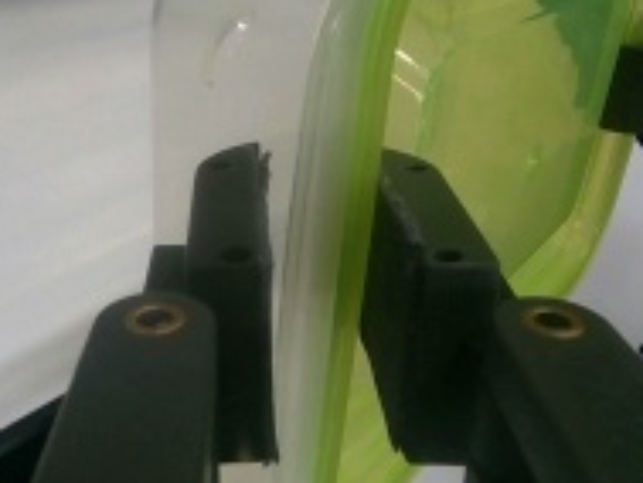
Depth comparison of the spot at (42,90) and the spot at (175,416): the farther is the spot at (42,90).
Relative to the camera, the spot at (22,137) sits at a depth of 0.219m.
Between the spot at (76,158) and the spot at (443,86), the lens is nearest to the spot at (443,86).
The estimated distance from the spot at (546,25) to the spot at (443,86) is 0.031m.
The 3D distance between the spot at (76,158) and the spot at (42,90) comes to 0.026m.
